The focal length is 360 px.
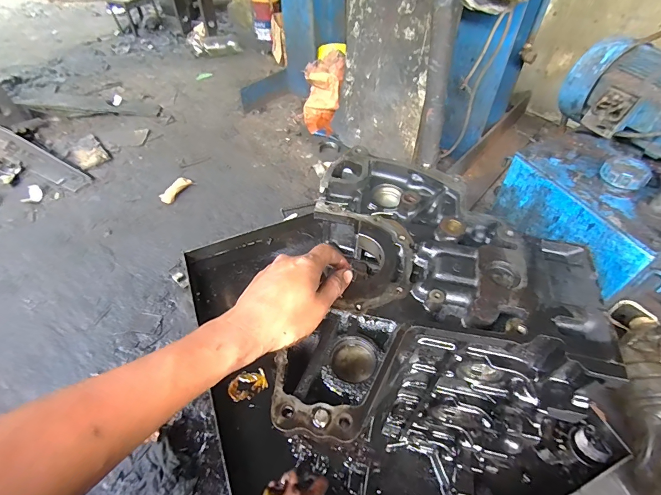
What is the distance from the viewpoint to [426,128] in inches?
37.41

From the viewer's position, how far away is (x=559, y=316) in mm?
346

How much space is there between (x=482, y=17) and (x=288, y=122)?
802mm

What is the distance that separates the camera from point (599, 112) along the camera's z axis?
2.553ft

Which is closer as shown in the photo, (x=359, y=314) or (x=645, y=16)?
(x=359, y=314)

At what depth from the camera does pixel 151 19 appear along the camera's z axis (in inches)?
89.48

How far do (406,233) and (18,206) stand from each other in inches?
53.19

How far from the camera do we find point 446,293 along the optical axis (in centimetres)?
36.5

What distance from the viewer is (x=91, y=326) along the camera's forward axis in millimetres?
897

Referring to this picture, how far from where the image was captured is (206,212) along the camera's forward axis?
1.122 metres

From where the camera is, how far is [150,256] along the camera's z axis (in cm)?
102.2

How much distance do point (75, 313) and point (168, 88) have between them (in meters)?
1.234

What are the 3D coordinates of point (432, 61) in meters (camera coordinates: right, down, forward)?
(0.242, -0.440, 0.842)

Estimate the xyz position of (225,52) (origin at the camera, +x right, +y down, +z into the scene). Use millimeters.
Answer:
(-576, -1071, 1950)

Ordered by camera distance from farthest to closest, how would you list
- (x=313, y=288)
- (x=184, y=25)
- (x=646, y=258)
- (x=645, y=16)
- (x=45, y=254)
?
(x=184, y=25)
(x=645, y=16)
(x=45, y=254)
(x=646, y=258)
(x=313, y=288)

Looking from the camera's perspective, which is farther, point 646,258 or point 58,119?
point 58,119

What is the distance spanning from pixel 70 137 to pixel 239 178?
76.5cm

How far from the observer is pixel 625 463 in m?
0.648

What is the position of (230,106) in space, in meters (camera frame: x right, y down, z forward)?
(-0.439, -0.622, 1.569)

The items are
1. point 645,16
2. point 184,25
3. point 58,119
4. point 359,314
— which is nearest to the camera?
point 359,314

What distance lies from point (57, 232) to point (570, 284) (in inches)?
51.72

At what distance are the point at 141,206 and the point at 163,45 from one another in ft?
4.613

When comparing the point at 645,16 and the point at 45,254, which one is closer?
the point at 45,254
